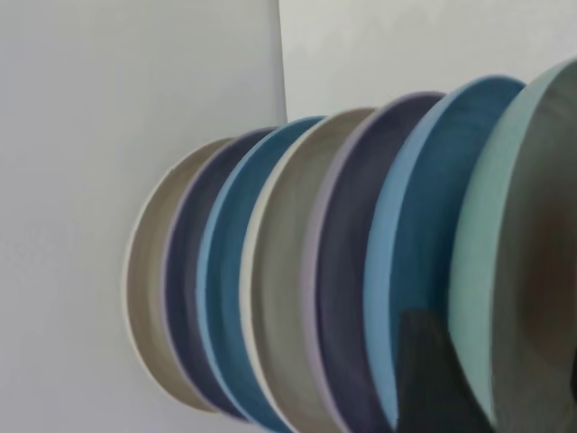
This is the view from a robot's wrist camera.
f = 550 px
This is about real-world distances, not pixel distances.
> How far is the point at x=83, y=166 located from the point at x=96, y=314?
10.8 centimeters
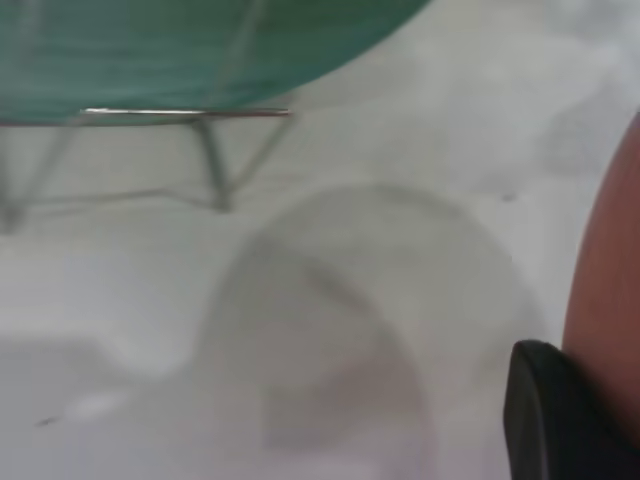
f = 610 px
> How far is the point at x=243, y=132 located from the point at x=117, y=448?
11.6 centimeters
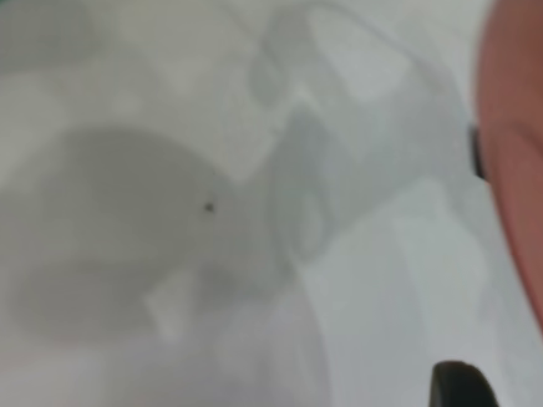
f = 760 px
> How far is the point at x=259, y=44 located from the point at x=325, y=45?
3.7 centimeters
